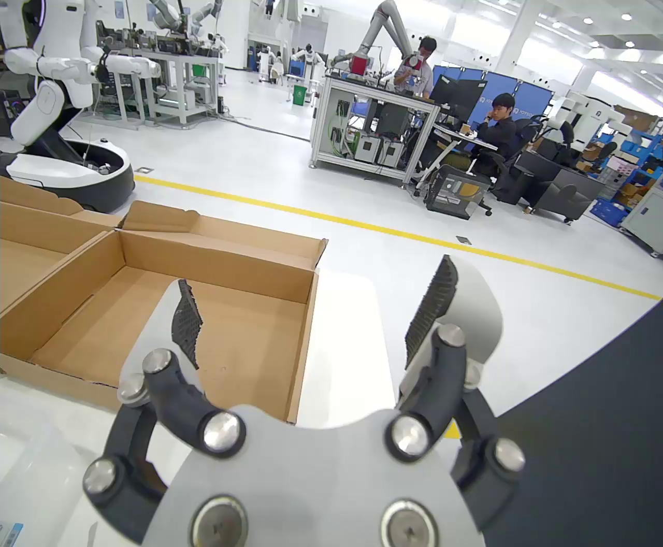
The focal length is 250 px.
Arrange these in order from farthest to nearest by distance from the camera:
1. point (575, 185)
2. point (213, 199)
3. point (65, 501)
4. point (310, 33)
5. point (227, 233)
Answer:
point (310, 33), point (575, 185), point (213, 199), point (227, 233), point (65, 501)

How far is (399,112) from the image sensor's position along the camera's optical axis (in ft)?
9.839

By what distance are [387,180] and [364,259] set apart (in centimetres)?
176.7

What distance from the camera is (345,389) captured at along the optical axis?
12.58 inches

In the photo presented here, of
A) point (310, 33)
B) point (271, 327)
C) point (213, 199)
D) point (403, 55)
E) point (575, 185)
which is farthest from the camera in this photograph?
point (310, 33)

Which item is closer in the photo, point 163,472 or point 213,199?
point 163,472

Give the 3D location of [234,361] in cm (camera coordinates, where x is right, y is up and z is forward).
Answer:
(-10.7, -12.2, 31.6)

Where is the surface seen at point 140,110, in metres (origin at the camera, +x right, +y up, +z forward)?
(-2.314, 2.041, 3.143)

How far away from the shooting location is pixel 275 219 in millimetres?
1956

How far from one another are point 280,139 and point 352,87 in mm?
1413

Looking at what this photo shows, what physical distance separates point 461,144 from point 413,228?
141.6cm

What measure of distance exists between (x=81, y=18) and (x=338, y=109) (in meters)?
2.124

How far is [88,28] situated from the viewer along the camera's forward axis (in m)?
1.200

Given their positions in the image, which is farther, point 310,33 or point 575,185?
point 310,33

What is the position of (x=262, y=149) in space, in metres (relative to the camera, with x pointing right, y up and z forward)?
(-0.696, 1.441, 3.079)

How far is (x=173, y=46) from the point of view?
3.029 metres

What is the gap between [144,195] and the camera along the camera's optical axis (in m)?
1.890

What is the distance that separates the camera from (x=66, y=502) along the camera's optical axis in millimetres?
187

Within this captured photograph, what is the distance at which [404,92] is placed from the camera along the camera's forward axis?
272.7 cm

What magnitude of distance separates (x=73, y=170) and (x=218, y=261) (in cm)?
165.1

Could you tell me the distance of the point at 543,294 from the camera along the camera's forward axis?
1.836 m

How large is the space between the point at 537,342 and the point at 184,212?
198.6 cm

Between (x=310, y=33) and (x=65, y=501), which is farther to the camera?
(x=310, y=33)
